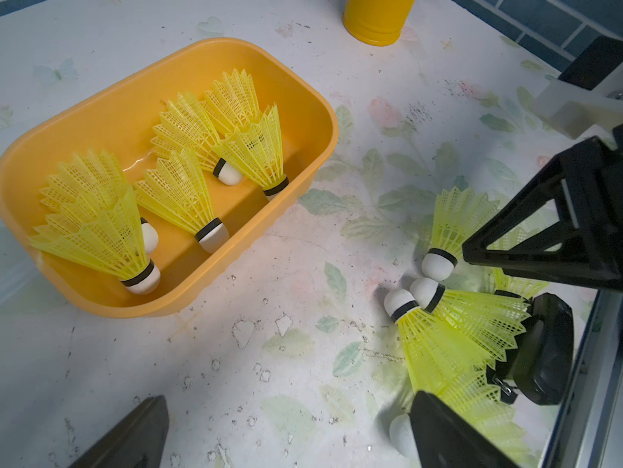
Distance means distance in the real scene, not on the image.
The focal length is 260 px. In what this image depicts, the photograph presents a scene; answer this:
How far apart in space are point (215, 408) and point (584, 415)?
0.327 m

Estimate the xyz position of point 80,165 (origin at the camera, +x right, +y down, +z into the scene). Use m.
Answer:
(-0.173, -0.048, 0.183)

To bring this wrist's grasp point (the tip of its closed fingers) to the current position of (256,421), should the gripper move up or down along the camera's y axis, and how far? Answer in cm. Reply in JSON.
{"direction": "down", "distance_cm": 7.8}

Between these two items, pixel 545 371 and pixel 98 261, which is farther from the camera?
pixel 545 371

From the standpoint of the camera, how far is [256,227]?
193 millimetres

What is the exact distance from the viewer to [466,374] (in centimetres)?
20.1

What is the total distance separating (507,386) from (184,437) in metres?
0.263

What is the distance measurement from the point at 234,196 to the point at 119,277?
4.74 inches

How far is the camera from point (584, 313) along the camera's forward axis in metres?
0.299

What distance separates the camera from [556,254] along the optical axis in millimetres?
173

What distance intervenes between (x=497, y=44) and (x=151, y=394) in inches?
25.61

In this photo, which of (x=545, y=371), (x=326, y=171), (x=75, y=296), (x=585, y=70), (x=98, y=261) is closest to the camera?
(x=75, y=296)

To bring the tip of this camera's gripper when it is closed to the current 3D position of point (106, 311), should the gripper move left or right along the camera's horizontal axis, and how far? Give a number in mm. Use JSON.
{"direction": "left", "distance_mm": 112}

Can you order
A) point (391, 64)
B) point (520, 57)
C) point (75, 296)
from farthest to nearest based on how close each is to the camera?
point (520, 57) > point (391, 64) > point (75, 296)

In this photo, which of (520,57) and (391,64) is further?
(520,57)

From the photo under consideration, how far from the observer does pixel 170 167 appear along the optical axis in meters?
0.197

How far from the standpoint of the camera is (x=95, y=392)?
0.568ft

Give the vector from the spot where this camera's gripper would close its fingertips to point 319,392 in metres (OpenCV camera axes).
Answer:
(0.014, 0.065, 0.116)

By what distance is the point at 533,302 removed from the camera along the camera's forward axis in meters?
0.260

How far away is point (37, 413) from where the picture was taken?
161mm

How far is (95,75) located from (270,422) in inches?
15.24

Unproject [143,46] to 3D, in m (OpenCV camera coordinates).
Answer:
(-0.212, -0.218, 0.321)

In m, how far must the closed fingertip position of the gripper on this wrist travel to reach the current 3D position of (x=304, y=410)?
0.131

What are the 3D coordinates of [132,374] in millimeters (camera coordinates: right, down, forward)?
(-138, 100, 183)

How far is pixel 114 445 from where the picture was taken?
0.061 metres

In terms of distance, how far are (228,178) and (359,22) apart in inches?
12.07

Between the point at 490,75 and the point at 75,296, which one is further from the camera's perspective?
the point at 490,75
